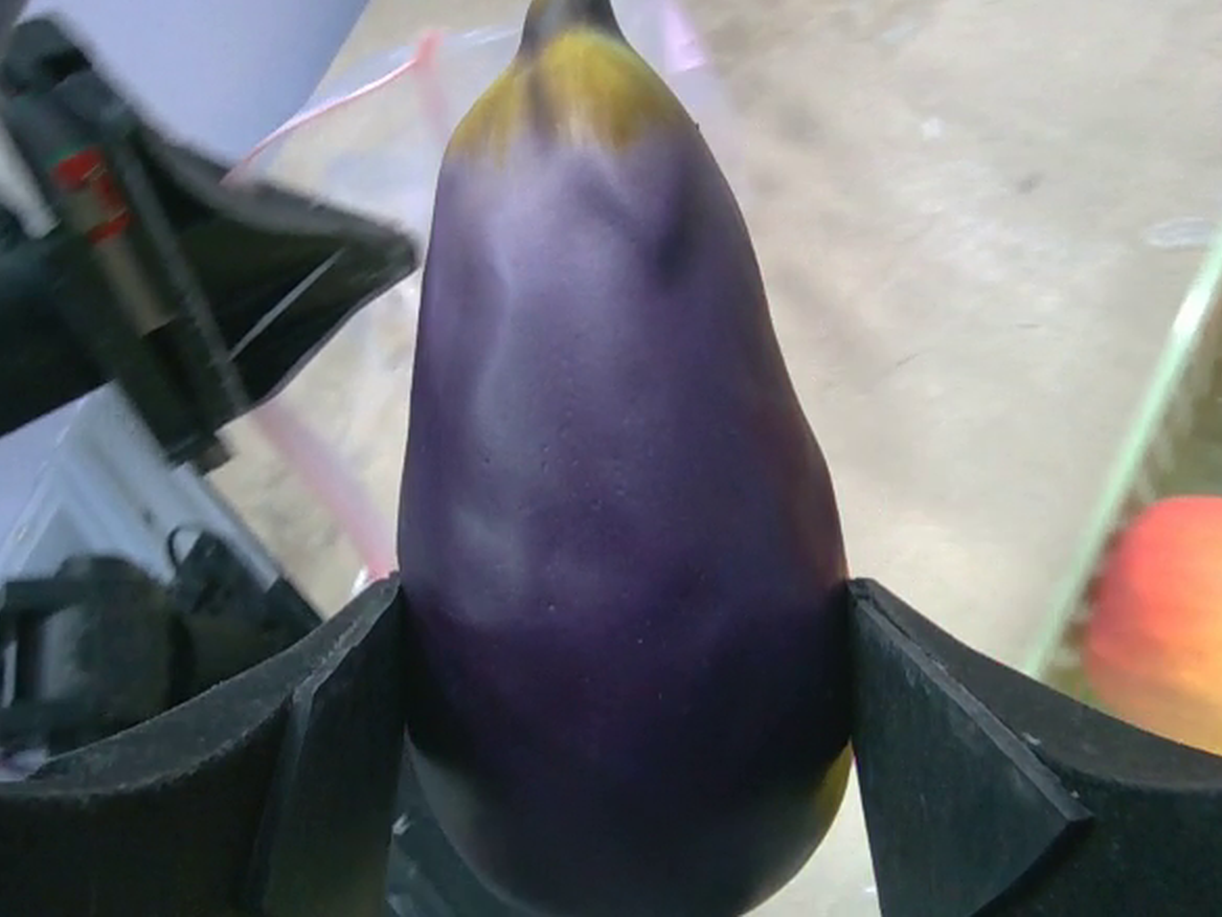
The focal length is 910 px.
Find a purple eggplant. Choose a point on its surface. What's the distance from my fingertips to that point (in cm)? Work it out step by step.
Where the fingertips would meet: at (632, 588), depth ≈ 14.8 cm
Purple eggplant: at (609, 478), depth ≈ 10.3 cm
Forward = object depth - fingertip depth = 10.3 - 14.8 = -4.5 cm
Right of the fingertips ≈ -0.2 cm
Down from the fingertips ≈ -2.0 cm
Straight-line distance = √(forward² + right² + down²) = √((-4.5)² + (-0.2)² + (-2.0)²) = 4.9 cm
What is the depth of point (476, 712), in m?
0.107
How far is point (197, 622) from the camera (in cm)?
46.7
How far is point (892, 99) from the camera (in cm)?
41.1
